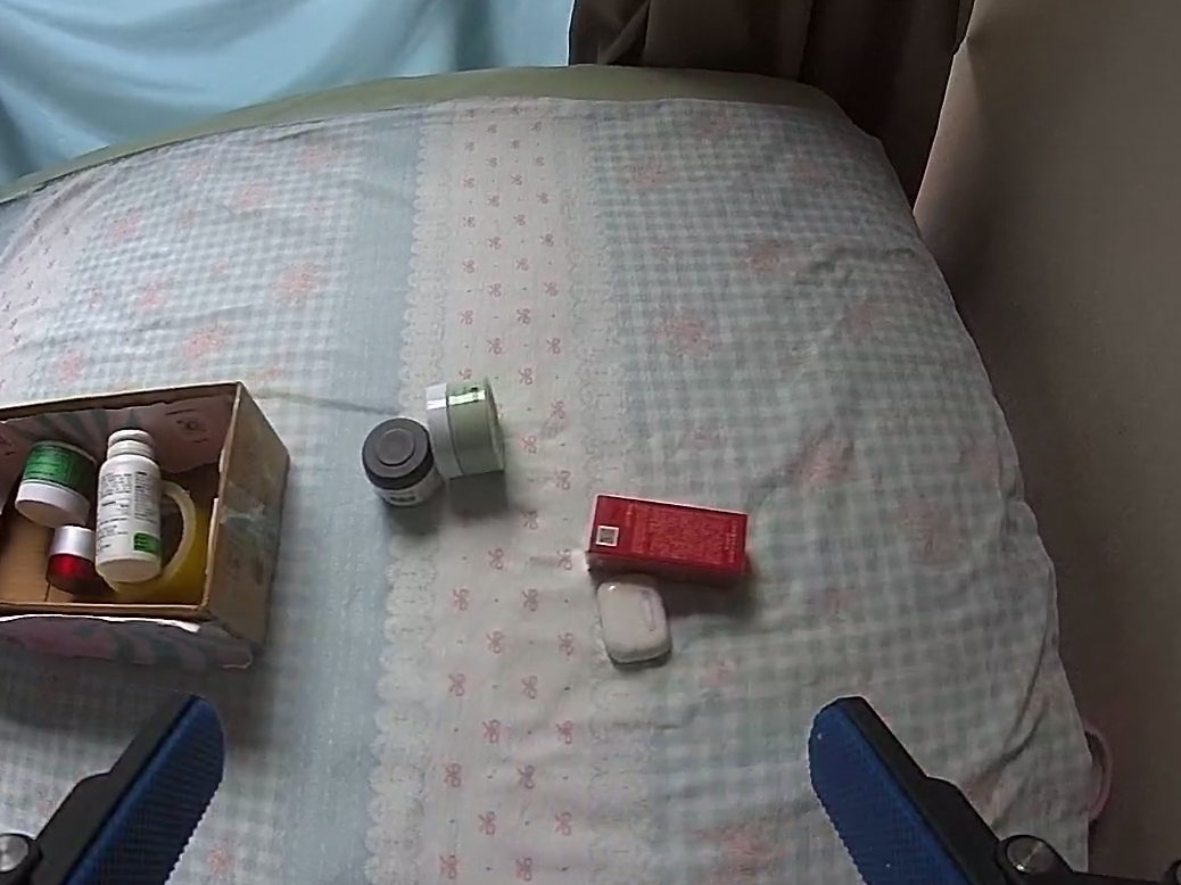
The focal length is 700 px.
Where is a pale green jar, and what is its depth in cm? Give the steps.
Pixel: (467, 428)
Edge pixels: (455, 384), (474, 476)
Size in the image = √((474 - 455)² + (476 - 384)²) = 94 px
Physical size ≈ 6.5 cm
Depth = focal length · physical size / size in the image = 700 · 6.5 / 94 = 48.4 cm
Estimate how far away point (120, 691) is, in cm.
46.4
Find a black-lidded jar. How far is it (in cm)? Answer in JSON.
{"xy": [402, 461], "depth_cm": 47.9}
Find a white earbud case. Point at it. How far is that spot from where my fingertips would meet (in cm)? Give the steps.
Where the fingertips would meet: pixel (518, 699), depth ≈ 12.9 cm
White earbud case: pixel (633, 621), depth ≈ 44.7 cm
Ahead = object depth - fingertip depth = 44.7 - 12.9 = 31.8 cm
Right of the fingertips ≈ 7.7 cm
Down from the fingertips ≈ 3.8 cm
Straight-line distance = √(ahead² + right² + down²) = √(31.8² + 7.7² + 3.8²) = 32.9 cm
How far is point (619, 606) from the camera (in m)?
0.453
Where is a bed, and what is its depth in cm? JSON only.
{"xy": [737, 295], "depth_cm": 56.2}
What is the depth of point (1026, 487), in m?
0.635
